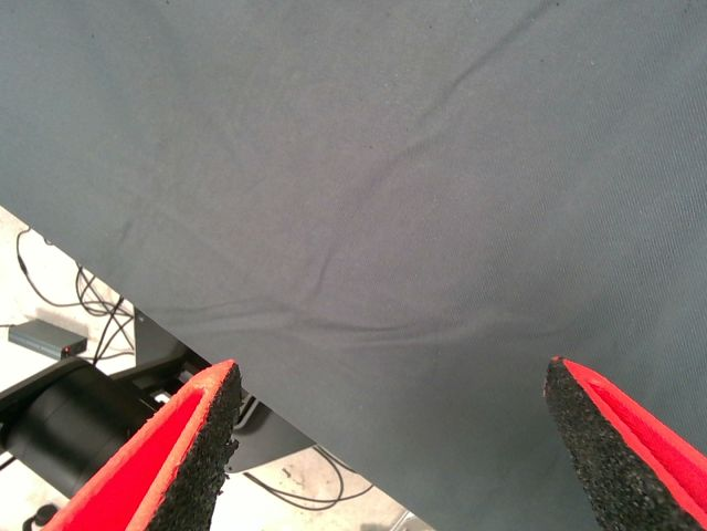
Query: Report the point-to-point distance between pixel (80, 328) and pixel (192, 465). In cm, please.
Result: 157.8
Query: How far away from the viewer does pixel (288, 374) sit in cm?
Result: 25.0
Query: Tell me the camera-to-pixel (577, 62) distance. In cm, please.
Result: 18.8
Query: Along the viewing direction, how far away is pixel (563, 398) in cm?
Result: 9.0
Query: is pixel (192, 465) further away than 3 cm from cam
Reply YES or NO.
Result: YES
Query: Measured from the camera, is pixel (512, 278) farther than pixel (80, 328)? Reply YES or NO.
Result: NO
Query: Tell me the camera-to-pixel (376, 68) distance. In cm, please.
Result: 20.7
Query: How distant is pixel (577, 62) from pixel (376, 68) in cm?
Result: 9.1
